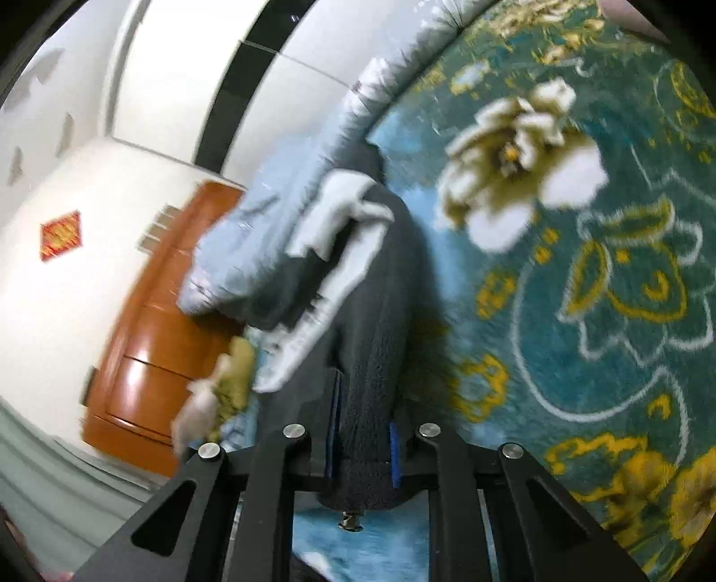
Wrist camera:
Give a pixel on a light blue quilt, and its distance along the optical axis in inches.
(269, 224), 35.1 inches
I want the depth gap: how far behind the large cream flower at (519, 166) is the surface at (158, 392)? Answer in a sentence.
The surface at (158, 392) sits deeper in the scene than the large cream flower at (519, 166), by 27.6 inches.
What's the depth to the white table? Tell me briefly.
I can't find the white table in this picture.
